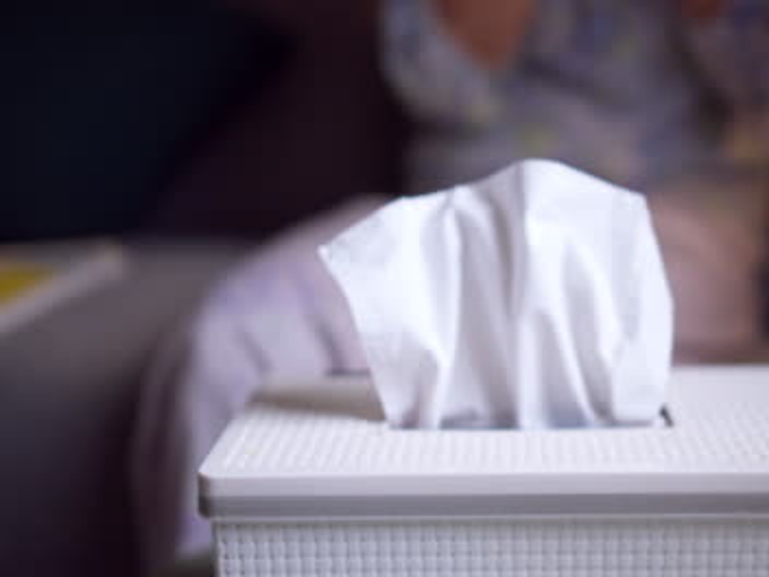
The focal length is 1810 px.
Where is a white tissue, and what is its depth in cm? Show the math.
Location: (510, 304)
Edge pixels: (335, 278), (671, 318)
Span in the image = sqrt((671 - 335)^2 + (318 - 278)^2) = 338 px
Actual span ≈ 13.1 cm
Distance = focal length * actual span / span in the image = 1810 * 13.1 / 338 = 70.2 cm
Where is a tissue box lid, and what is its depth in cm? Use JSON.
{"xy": [540, 470], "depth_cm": 63.4}
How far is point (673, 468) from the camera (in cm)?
63.6
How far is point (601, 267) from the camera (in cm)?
70.0
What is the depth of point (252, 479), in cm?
63.6
